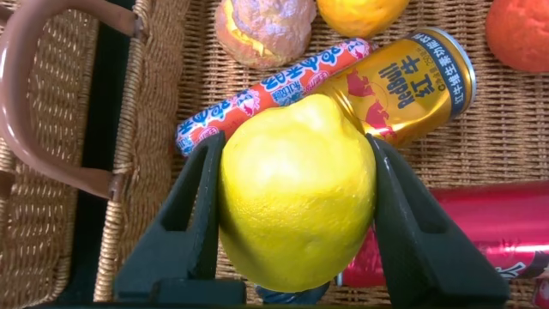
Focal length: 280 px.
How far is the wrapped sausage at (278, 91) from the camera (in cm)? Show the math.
Real size ≈ 16.4 cm
Opposite edges: (175, 144), (370, 45)
Size in pixels = sqrt((370 - 175)^2 + (144 - 45)^2) = 219 px
Distance = focal length * real size / size in pixels = 280 * 16.4 / 219 = 21.0 cm
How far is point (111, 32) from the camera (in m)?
0.267
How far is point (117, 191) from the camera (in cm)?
17.0
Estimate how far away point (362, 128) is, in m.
0.163
